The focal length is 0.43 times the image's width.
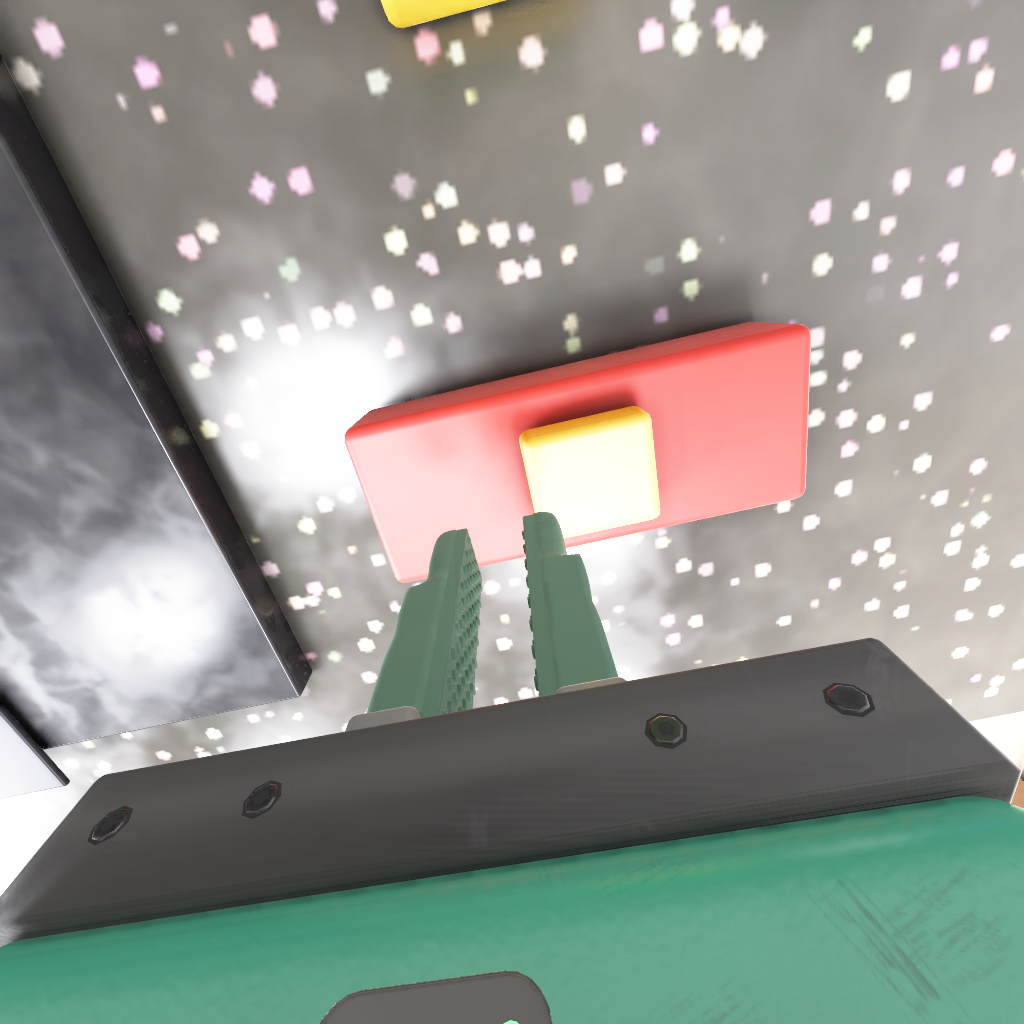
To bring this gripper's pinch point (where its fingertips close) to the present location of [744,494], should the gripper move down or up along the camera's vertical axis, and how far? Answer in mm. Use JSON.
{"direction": "up", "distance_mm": 19}

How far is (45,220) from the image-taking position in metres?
0.175

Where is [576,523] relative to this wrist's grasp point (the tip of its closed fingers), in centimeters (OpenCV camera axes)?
(2.9, -0.7, 3.5)

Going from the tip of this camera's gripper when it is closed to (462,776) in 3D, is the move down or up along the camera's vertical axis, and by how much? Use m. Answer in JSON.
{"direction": "down", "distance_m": 0.020}

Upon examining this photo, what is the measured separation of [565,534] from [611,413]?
5.1cm

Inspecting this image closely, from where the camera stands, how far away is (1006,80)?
188 mm

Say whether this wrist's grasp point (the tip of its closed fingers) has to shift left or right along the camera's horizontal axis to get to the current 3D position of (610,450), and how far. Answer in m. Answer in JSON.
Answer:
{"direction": "right", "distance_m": 0.040}

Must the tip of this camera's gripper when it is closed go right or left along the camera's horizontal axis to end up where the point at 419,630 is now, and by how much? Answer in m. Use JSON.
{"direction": "left", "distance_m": 0.017}

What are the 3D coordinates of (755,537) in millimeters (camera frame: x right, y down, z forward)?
(138, 14, 267)

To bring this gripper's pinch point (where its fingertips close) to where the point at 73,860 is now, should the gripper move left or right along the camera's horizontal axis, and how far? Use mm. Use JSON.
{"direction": "left", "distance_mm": 50}

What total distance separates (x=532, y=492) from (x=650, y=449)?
0.155ft

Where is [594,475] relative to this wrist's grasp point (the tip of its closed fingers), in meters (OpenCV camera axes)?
(0.035, -0.026, 0.028)

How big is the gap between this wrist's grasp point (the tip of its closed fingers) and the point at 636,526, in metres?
0.082

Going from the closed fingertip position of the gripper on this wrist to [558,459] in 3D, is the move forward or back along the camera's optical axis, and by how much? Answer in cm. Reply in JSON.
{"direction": "forward", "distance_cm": 2.4}

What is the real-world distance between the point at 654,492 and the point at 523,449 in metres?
0.054

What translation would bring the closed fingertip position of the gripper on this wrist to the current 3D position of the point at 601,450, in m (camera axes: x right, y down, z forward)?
(0.037, -0.035, 0.024)

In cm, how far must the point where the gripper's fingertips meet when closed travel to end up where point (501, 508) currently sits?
5.2

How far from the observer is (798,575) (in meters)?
0.278

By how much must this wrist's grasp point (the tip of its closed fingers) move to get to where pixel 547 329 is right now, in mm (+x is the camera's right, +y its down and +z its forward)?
(20, -96, 66)

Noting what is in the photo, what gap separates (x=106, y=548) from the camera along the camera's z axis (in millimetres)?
228
